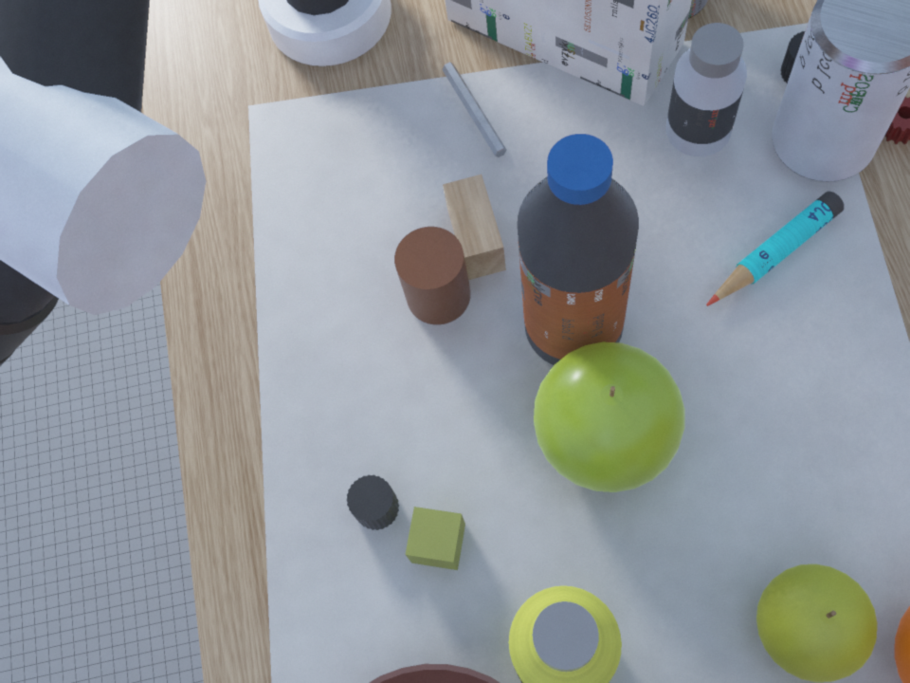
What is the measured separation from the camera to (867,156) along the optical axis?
64.7 cm

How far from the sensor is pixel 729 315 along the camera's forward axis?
2.100ft

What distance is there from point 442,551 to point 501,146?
275 millimetres

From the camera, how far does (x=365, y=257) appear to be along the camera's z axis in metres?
0.678

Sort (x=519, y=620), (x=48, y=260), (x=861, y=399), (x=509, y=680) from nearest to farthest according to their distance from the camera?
(x=48, y=260) < (x=519, y=620) < (x=509, y=680) < (x=861, y=399)

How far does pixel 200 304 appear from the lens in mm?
679

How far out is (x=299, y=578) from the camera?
604 mm

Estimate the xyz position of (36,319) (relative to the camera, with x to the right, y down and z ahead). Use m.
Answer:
(-0.168, -0.009, 0.417)

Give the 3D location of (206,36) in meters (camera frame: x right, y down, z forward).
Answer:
(-0.183, -0.224, 0.761)

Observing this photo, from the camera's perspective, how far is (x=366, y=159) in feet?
2.316

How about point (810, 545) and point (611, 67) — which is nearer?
point (810, 545)

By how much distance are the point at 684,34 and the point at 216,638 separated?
49.4cm

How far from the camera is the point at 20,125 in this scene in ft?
1.092

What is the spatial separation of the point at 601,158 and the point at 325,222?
0.878 ft

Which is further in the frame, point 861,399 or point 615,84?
point 615,84

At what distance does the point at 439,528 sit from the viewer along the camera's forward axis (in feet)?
1.901

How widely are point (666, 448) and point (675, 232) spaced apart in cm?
17.0
